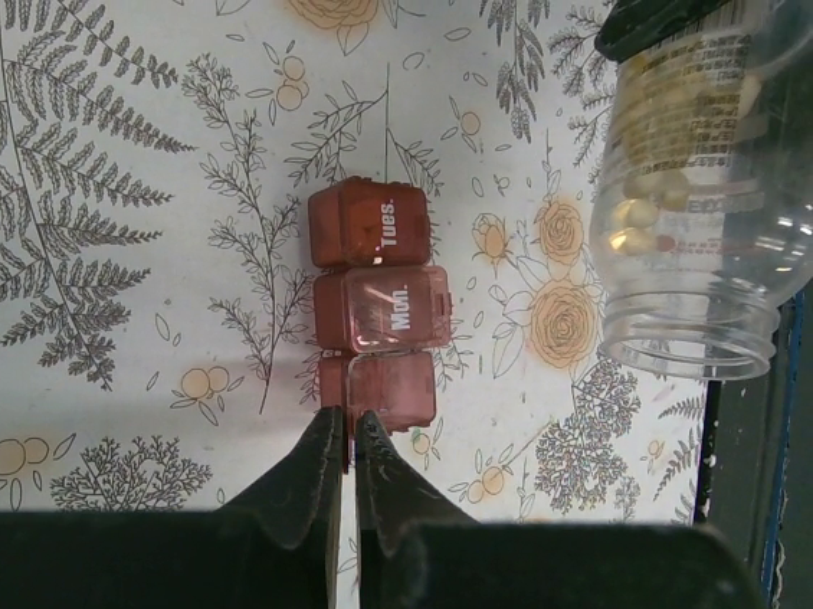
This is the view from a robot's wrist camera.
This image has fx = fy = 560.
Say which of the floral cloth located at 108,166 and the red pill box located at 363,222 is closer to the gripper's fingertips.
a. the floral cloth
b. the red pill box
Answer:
b
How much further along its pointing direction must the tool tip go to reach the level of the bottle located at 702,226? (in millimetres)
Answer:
16 millimetres
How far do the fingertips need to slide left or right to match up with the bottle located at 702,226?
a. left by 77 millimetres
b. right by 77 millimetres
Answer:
b
